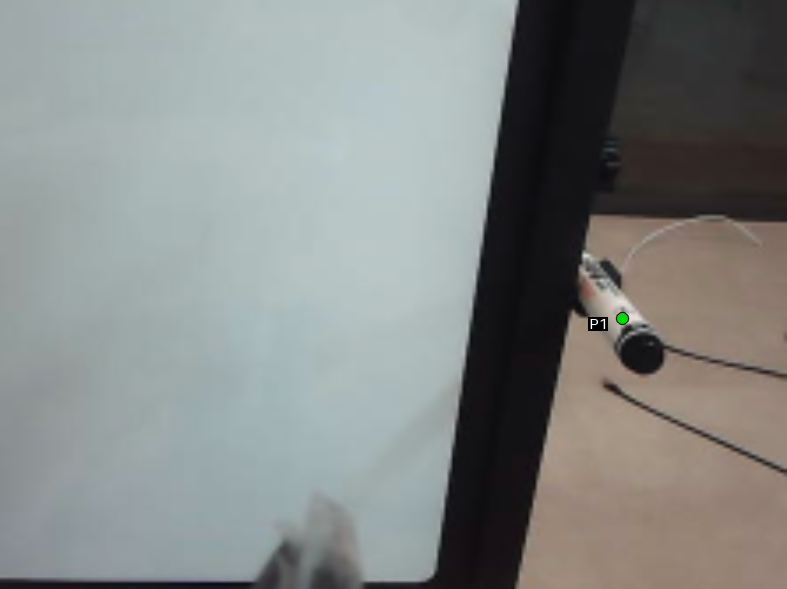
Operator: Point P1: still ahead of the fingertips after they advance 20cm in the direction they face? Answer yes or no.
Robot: No
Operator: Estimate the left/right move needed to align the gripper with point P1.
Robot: 9.0cm to the right
